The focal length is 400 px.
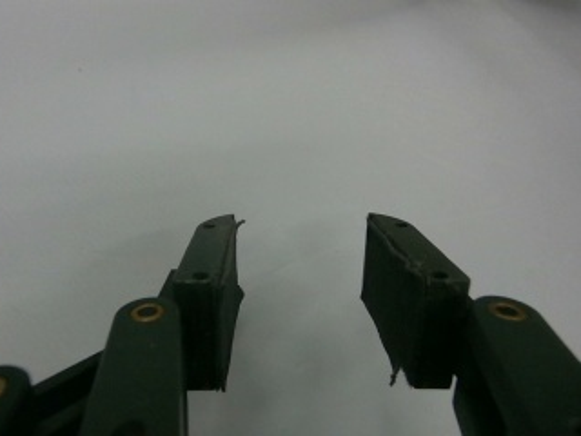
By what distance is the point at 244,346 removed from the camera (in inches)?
4.70

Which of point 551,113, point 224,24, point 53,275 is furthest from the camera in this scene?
point 551,113

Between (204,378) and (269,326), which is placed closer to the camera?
(204,378)

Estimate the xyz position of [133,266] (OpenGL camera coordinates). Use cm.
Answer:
(-5.0, -1.5, -12.3)

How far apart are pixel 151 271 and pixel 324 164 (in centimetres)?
8.2

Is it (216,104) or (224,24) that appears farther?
(224,24)

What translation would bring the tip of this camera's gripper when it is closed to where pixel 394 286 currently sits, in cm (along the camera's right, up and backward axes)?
(1.8, -0.7, 3.1)

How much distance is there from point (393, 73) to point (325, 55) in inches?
1.47

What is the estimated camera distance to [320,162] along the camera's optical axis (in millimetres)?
166

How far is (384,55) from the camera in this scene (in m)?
0.218

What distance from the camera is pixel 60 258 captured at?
0.118 meters

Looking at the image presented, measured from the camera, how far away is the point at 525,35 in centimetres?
27.5

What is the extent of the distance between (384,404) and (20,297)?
0.368ft

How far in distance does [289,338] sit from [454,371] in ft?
0.193

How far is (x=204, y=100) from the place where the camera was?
167 millimetres

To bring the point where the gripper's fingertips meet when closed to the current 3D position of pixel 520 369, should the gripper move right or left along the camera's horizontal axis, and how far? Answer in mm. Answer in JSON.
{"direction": "right", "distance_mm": 29}

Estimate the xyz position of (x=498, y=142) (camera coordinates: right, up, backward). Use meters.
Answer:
(0.103, 0.038, -0.200)

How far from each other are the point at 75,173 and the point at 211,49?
90 millimetres

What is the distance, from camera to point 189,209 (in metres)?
0.139

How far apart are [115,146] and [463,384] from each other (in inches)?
5.26

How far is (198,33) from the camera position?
18.8 centimetres

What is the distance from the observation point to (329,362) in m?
0.123

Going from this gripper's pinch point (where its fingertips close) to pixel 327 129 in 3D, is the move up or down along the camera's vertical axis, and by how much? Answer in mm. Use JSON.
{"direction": "up", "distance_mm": 47}

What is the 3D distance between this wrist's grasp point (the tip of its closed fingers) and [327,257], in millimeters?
32

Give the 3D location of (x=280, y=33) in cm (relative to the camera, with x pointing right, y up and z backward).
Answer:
(-0.5, 9.6, -20.5)

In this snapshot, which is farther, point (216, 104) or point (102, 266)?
point (216, 104)

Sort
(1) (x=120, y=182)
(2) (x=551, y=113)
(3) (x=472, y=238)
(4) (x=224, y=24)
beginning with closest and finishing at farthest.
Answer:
(1) (x=120, y=182) < (3) (x=472, y=238) < (4) (x=224, y=24) < (2) (x=551, y=113)
